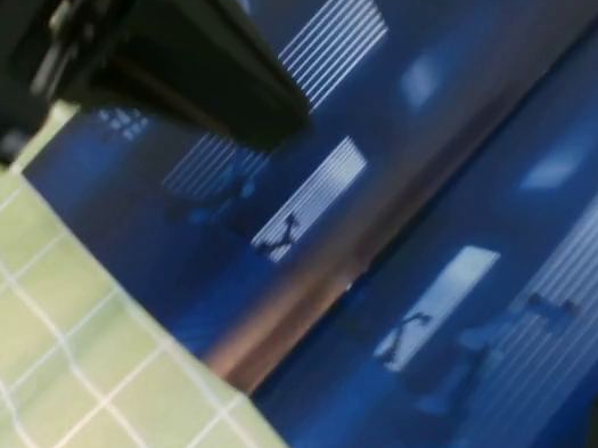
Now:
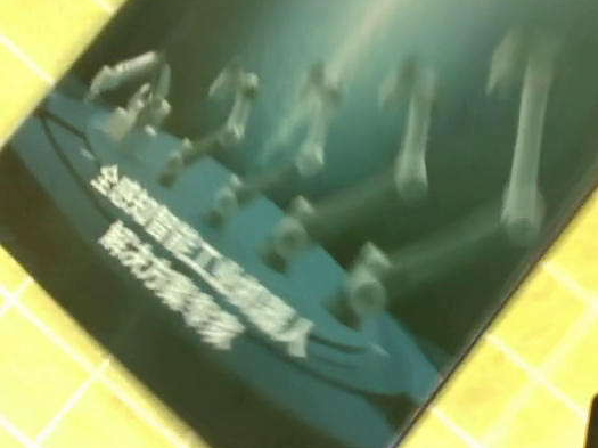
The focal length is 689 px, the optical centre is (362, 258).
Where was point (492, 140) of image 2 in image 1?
out of view
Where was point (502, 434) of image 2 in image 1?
out of view
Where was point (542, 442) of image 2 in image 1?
out of view
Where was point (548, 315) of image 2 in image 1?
out of view
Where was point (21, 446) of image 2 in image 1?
out of view
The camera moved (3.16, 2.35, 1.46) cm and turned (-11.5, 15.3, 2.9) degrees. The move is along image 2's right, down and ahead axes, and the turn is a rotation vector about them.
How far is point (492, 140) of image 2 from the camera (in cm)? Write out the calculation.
In image 1: out of view, so can't triangulate
Estimated depth: about 28.8 cm
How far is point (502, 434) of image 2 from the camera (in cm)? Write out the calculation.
In image 1: out of view, so can't triangulate
Estimated depth: about 29.2 cm
